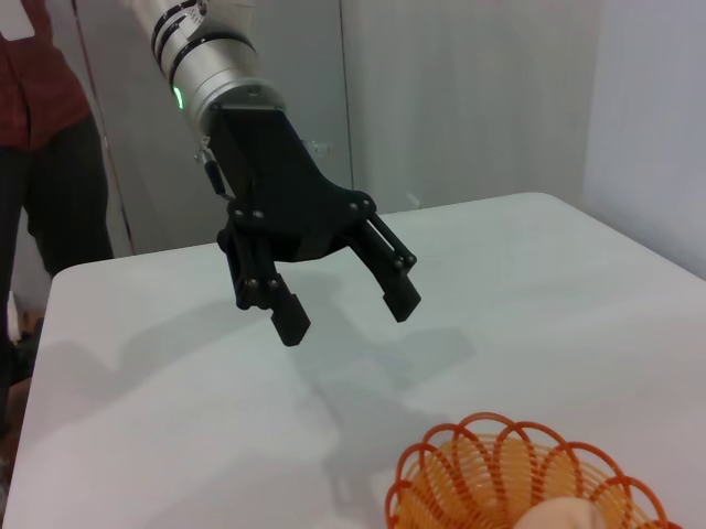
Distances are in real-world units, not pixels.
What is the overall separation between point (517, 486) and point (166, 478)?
22.6cm

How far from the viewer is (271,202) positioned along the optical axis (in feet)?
1.156

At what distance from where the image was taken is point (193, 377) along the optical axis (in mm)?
545

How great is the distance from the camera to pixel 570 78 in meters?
0.954

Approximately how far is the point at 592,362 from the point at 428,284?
0.607ft

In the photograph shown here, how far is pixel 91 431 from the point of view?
1.601 feet

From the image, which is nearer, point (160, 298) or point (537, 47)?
point (160, 298)

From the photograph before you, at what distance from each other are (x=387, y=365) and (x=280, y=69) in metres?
1.606

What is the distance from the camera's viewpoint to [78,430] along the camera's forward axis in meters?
0.490

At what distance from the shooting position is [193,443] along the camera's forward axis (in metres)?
0.473

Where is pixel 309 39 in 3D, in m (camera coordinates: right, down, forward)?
(-0.149, -0.668, 1.966)

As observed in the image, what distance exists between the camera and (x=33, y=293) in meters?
1.949

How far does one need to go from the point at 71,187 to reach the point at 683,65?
3.191 ft

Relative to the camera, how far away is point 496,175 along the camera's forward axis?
1.209 m

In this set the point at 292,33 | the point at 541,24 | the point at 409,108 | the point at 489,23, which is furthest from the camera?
the point at 292,33

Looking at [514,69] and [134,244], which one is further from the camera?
[134,244]

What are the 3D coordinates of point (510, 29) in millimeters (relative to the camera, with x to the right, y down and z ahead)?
(241, -383, 1084)
